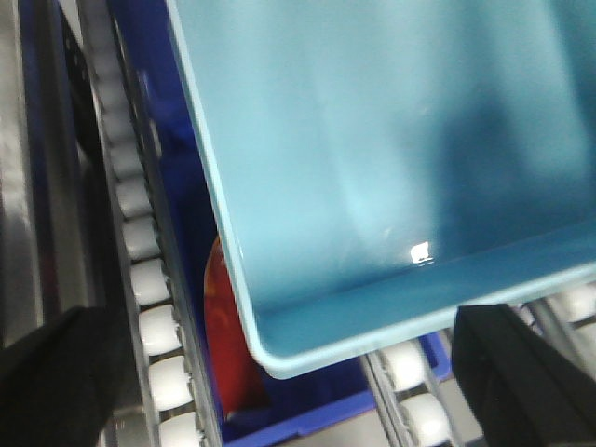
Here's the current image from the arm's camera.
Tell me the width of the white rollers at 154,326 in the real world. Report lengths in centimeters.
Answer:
I'd say 2.4 centimetres.
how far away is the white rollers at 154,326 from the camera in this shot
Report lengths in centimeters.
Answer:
Approximately 30.9 centimetres.
